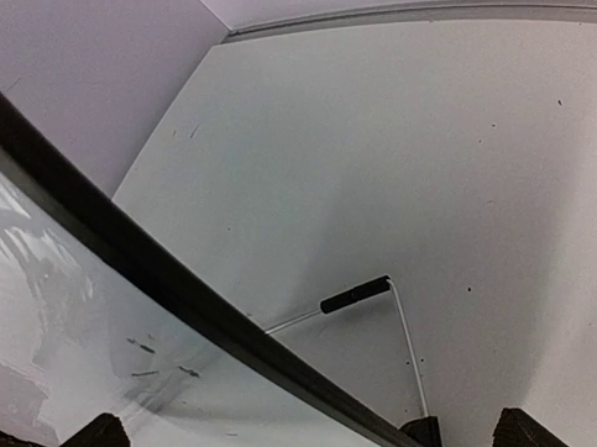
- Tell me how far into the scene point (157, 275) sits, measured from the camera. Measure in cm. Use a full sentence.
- The camera is separated from point (157, 275) by 6.3 cm.
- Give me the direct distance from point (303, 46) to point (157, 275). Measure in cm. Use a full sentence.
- The distance from point (303, 46) to point (157, 275) is 53.8 cm.
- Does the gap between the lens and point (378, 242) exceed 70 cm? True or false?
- false
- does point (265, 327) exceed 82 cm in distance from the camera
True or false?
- false
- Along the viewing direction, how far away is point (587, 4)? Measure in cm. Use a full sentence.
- From the viewpoint of this photo, point (587, 4) is 30.2 cm away.
